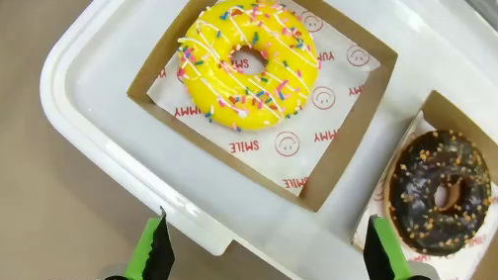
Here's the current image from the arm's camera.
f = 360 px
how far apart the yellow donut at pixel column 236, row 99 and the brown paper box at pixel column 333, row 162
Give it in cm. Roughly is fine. Estimated: 8 centimetres.
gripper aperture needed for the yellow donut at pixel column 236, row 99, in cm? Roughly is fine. 9 centimetres wide.
